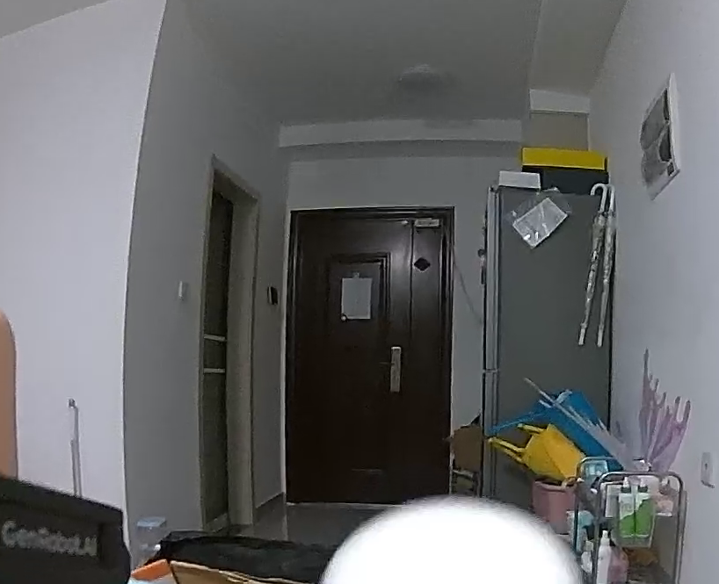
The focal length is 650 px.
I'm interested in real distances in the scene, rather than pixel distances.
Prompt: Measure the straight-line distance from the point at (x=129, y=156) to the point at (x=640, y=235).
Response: 6.8 feet or so.

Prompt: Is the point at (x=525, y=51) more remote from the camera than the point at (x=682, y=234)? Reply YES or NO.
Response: YES

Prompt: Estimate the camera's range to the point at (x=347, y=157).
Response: It's roughly 15.9 feet from the lens.

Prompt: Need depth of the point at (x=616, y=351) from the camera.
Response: Somewhere near 8.6 feet.

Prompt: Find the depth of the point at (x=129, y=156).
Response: Roughly 8.8 feet.

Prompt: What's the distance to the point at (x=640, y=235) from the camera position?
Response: Maybe 7.5 feet.

